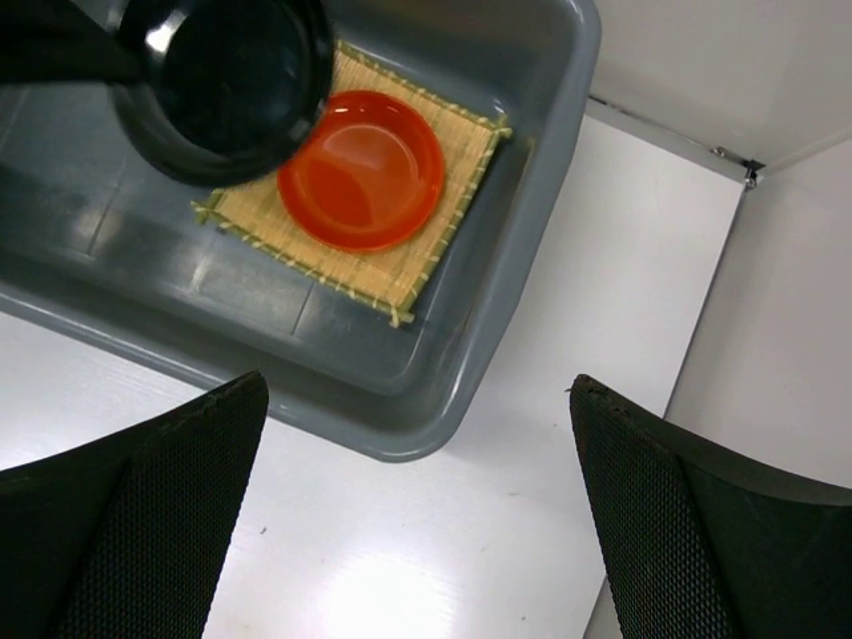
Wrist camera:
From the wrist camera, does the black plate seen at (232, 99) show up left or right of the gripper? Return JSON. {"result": "left"}
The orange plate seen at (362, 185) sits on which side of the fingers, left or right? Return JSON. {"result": "left"}
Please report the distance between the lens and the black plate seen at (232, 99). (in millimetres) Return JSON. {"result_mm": 326}
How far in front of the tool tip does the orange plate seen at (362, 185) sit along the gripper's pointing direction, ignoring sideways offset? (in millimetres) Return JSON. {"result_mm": 327}
